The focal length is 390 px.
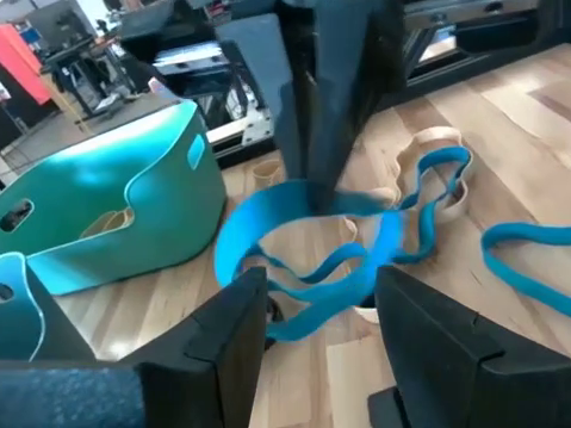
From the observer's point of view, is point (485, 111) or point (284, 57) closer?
point (284, 57)

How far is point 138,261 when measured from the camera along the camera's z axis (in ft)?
1.363

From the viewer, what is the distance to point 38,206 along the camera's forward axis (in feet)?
1.713

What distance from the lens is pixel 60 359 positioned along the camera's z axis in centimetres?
29.3

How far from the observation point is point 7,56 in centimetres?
479.0

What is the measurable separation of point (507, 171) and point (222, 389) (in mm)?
358

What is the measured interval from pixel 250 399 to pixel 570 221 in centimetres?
29.0

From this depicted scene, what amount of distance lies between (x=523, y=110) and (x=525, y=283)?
249 mm

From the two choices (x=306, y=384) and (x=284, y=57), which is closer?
(x=284, y=57)

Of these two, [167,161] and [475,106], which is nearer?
[167,161]

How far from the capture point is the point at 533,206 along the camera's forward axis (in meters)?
0.300

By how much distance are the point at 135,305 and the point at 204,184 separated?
0.147m

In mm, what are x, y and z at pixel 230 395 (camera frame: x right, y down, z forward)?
(-9, 31, 65)

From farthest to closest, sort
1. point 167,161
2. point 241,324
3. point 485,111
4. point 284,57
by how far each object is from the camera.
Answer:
point 485,111 → point 167,161 → point 284,57 → point 241,324

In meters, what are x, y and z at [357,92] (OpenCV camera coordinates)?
(0.027, -0.046, 0.147)

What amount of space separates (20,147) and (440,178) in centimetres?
589.9

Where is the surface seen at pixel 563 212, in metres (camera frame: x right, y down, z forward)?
(0.208, -0.001, 0.284)

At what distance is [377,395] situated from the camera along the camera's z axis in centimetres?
21.6

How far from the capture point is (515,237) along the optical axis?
0.916 feet

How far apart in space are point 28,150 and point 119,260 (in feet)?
18.321

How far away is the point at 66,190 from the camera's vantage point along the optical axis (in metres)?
0.556

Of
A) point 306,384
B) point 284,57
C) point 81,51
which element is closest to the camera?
point 284,57

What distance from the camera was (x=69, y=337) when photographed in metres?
0.307
